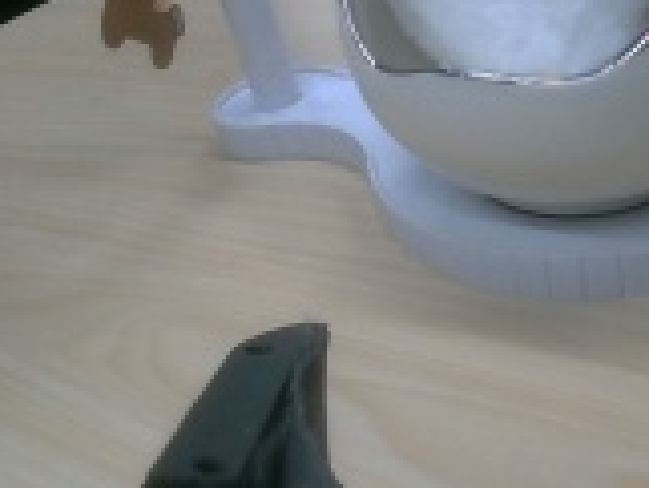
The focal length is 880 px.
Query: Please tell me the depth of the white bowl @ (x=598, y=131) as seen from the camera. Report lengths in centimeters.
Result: About 21 centimeters
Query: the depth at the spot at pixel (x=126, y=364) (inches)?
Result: About 11 inches
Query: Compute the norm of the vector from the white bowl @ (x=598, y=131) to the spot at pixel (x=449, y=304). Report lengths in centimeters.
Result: About 7 centimeters
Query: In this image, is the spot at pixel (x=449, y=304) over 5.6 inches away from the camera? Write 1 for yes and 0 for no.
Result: 1
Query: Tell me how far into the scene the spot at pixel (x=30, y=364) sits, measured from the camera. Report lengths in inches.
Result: About 11 inches
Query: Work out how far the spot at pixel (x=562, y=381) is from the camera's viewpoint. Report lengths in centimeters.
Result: About 22 centimeters
